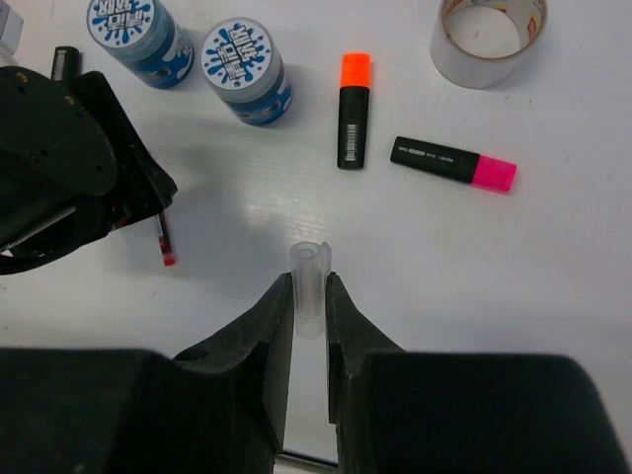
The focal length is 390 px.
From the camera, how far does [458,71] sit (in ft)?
1.093

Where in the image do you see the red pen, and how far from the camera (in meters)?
(165, 244), 0.363 meters

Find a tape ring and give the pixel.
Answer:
(489, 35)

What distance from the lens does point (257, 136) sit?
0.369 metres

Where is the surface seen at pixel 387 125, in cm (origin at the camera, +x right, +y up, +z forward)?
(5.8, 10.0, 35.6)

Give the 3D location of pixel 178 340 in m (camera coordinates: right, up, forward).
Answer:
(-0.137, -0.099, 0.360)

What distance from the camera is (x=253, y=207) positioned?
36.3 centimetres

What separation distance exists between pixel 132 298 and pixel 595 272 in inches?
16.37

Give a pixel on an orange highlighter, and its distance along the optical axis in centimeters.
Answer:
(354, 109), 34.7 centimeters

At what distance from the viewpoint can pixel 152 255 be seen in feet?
1.215

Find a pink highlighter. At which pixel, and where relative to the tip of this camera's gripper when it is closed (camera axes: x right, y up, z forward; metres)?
(454, 164), offset (0.117, 0.079, 0.181)

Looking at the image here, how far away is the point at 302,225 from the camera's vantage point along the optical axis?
1.169 ft

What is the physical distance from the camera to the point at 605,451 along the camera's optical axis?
2.9 cm

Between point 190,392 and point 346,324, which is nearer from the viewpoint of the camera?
point 190,392

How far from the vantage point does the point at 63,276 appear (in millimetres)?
379

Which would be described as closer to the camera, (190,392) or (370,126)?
(190,392)

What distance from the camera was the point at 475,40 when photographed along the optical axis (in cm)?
35.4

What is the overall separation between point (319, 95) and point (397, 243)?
6.20 inches

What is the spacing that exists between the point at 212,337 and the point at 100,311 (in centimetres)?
34.8

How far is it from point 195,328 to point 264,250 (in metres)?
0.097

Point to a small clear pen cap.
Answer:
[309, 259]

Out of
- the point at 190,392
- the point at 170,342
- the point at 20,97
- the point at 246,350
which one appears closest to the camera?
the point at 190,392
